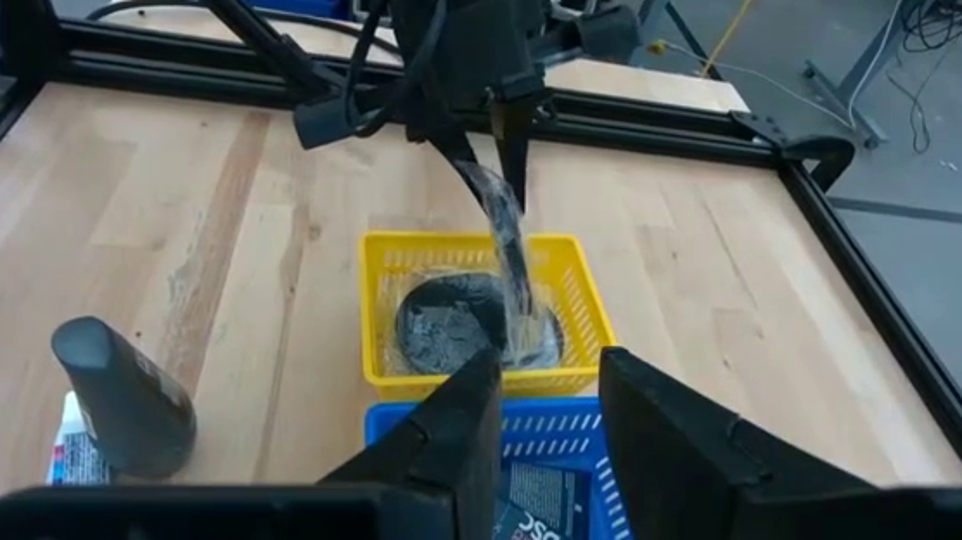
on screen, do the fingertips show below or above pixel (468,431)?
above
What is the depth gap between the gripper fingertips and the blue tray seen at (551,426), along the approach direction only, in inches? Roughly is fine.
7 in
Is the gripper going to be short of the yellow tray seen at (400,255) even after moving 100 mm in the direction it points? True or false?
true
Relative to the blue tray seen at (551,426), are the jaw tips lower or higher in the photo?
higher
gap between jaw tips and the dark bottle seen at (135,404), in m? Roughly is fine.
0.21 m
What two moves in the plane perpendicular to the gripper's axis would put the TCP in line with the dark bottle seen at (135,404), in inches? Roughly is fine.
6 in left, then 3 in down
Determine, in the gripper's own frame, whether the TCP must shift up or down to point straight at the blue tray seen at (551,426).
down
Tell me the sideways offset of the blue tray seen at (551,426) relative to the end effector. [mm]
22 mm right
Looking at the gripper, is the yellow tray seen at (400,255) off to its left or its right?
left
